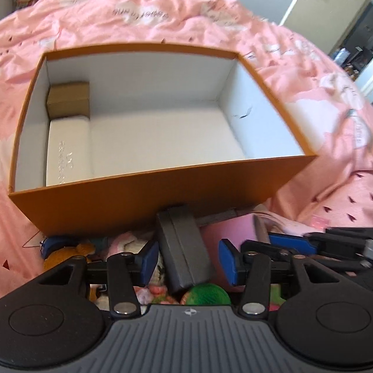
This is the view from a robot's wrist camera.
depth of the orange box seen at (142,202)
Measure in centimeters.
18.2cm
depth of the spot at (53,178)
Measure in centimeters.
22.3cm
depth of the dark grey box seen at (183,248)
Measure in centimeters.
18.4cm
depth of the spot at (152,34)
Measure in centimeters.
46.9cm
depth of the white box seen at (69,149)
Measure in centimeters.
24.7cm
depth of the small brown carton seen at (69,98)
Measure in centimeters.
24.6cm
